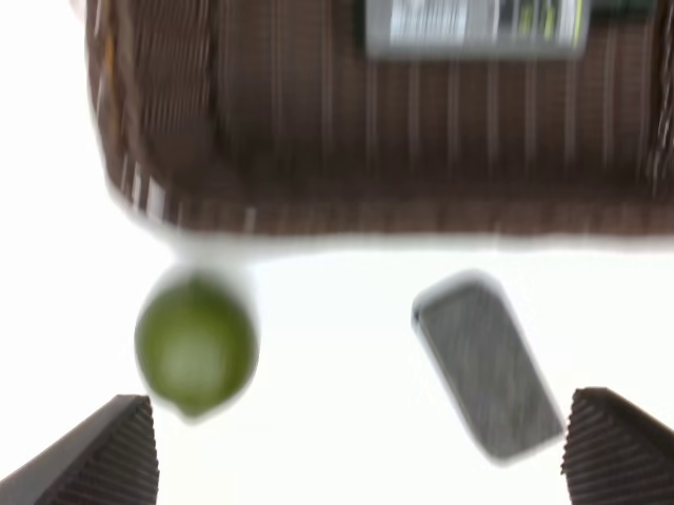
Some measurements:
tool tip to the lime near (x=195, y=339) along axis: 15 cm
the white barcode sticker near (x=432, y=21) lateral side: Right
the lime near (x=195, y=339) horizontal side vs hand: Left
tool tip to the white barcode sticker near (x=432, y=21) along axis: 21 cm
